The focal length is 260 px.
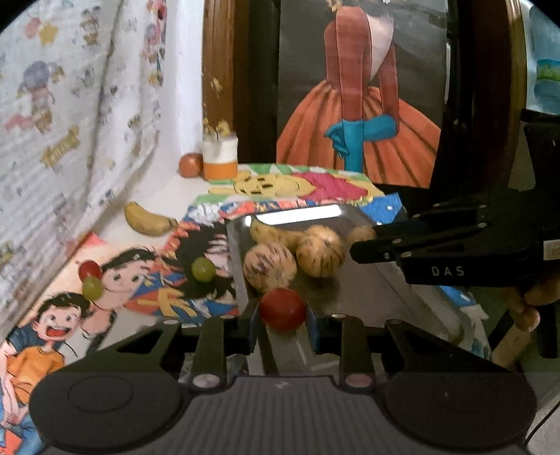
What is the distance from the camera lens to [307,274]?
28.3 centimetres

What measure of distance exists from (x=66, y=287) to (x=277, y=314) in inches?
10.61

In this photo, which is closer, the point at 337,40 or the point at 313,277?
the point at 313,277

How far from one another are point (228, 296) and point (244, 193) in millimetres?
297

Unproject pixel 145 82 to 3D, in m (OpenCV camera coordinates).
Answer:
(-0.248, -0.291, 0.357)

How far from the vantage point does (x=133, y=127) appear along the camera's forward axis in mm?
345

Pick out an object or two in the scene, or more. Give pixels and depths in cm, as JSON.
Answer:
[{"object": "red fruit", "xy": [282, 310], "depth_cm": 14.7}, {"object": "metal tray", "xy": [385, 298], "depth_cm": 24.9}]

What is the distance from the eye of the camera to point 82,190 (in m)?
0.26

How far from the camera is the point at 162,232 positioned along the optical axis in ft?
1.13

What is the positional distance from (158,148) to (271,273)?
44.5 cm

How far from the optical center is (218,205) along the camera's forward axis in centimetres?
42.9

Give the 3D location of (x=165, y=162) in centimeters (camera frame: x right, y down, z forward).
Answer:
(-27.0, -18.5, 54.1)

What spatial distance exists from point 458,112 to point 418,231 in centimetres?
88.1

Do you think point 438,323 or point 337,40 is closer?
point 438,323

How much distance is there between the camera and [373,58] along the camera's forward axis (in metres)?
0.65

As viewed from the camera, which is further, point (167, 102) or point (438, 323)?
point (167, 102)

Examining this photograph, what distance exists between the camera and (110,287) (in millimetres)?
247

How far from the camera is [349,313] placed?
9.21 inches
